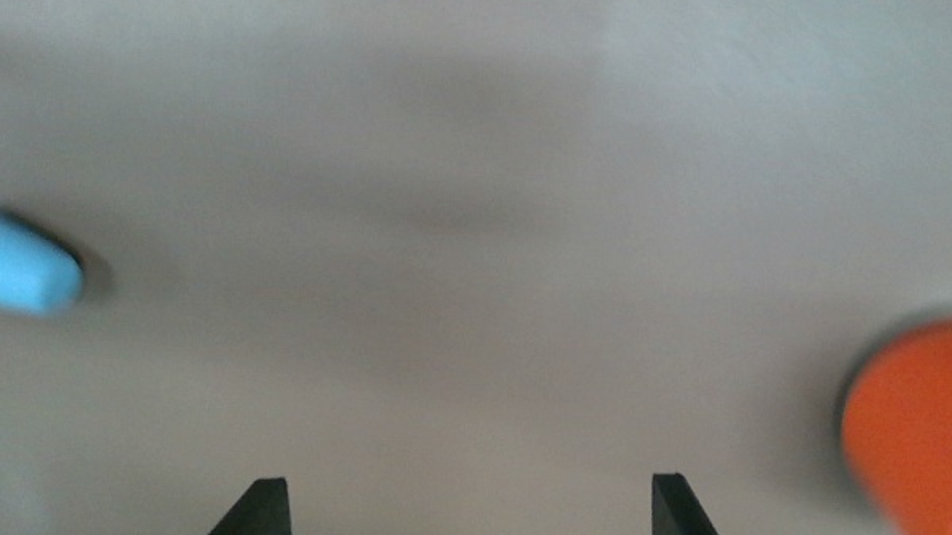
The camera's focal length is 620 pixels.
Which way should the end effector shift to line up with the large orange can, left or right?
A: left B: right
B
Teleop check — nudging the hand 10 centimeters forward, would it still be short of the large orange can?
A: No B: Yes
B
